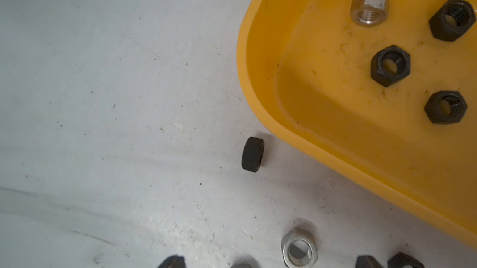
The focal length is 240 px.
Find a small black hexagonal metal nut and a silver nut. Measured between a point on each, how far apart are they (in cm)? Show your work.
Small black hexagonal metal nut: at (389, 61), depth: about 18.3 cm
Silver nut: at (370, 2), depth: about 17.0 cm
Gap in the image plane: about 4.0 cm
Depth gap = 18.3 - 17.0 = 1.3 cm
Distance = sqrt(gap in the image plane^2 + depth gap^2) = sqrt(4.0^2 + 1.3^2) = 4.2 cm
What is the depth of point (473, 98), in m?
0.177
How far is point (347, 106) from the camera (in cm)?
18.5
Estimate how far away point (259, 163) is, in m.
0.182
